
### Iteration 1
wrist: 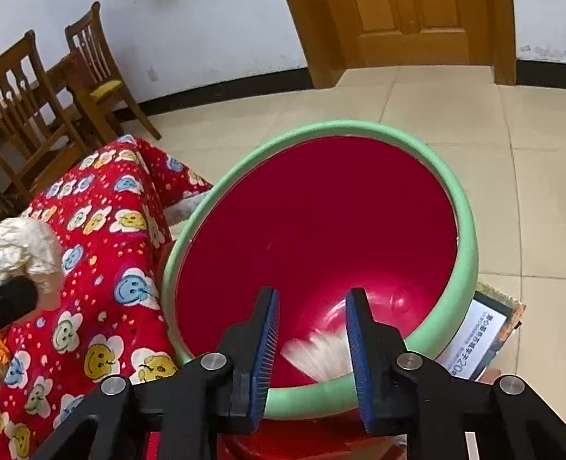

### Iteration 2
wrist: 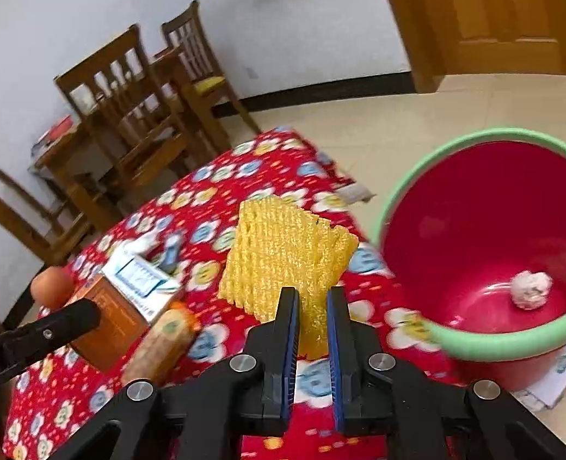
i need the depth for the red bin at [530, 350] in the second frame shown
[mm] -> 162mm.

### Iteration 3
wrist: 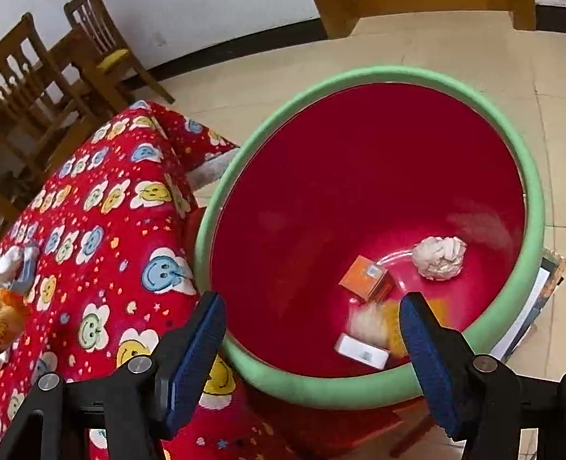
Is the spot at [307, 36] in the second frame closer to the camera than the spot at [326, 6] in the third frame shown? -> No.
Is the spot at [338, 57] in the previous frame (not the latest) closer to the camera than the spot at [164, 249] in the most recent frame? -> No.
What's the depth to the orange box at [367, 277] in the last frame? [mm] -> 382mm.
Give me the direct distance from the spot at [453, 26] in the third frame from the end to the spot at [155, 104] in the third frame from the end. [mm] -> 1946mm.
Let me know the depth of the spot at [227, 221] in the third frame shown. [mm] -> 277mm.
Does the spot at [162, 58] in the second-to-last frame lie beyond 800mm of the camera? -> Yes.
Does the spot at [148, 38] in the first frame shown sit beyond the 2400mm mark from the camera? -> No.
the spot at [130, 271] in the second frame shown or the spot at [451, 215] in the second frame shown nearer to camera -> The spot at [130, 271] in the second frame shown.
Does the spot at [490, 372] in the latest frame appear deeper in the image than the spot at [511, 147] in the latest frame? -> No.
